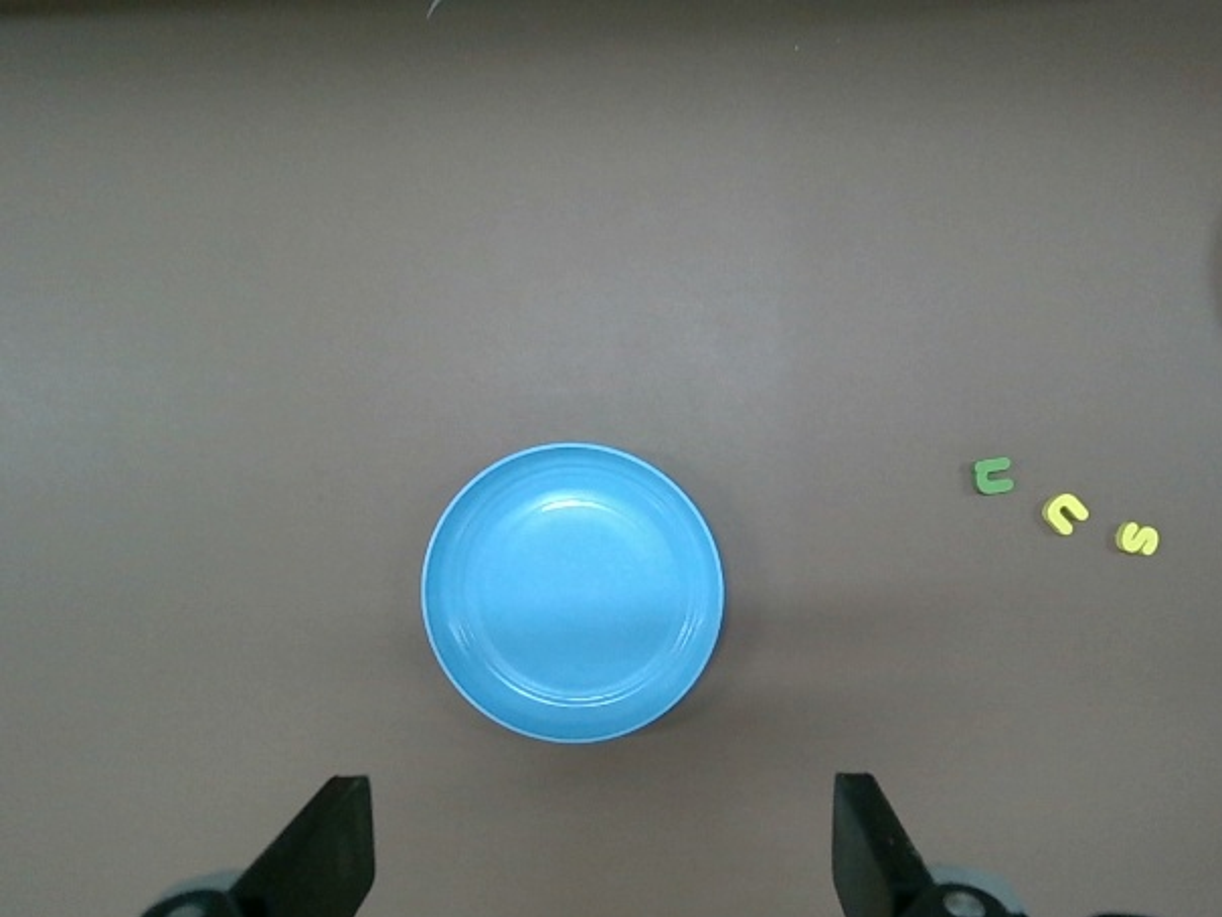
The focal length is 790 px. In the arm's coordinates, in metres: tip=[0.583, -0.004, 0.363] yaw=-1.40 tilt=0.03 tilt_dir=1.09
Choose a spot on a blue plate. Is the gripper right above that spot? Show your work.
Blue plate: pixel (573, 577)
Spot straight below the gripper: (653, 550)
Error right in the picture: about -0.054 m
Error up in the picture: about -0.018 m
Picture right, in the arm's axes = (cos(yaw), sin(yaw)) = (cos(-1.40), sin(-1.40)) = (0.170, -0.985)
Picture up, in the arm's axes = (-sin(yaw), cos(yaw)) = (0.985, 0.170)
Move = error right * picture right + error up * picture up = -0.054 * (0.170, -0.985) + (-0.018) * (0.985, 0.170) = (-0.027, 0.050) m
Goal = tip + move = (0.583, -0.004) + (-0.027, 0.050) = (0.556, 0.046) m
Length of the move = sqrt((-0.027)^2 + 0.050^2) = 0.057 m
Lined up (within 0.02 m)? 0.057 >= 0.02, so no
